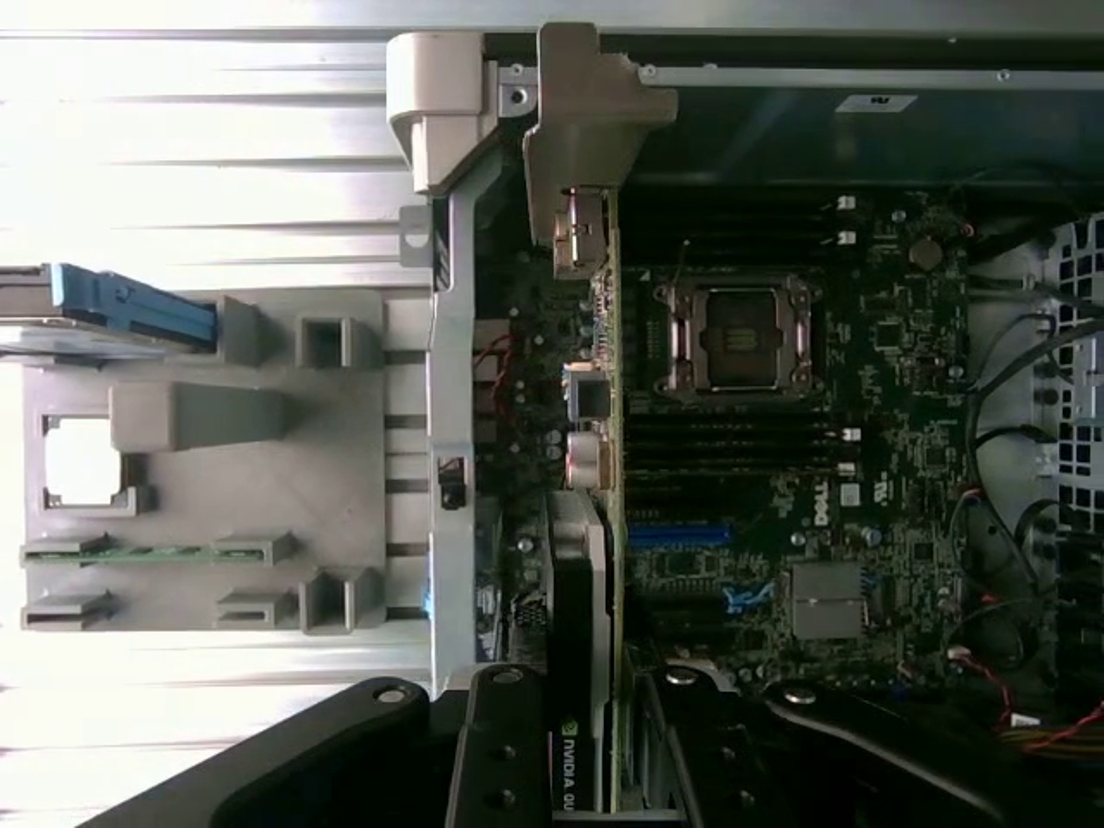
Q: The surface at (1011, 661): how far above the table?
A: around 0.8 inches
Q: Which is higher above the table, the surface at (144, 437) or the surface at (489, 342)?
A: the surface at (144, 437)
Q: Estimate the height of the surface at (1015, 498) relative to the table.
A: around 0.0 inches
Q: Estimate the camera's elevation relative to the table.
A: around 16.6 inches
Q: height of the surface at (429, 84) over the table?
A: around 6.6 inches
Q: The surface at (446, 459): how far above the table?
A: around 6.5 inches
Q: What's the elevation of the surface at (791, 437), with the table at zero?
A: around 0.6 inches
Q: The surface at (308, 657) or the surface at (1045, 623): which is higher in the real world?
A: the surface at (1045, 623)
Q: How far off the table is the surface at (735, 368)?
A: around 0.7 inches
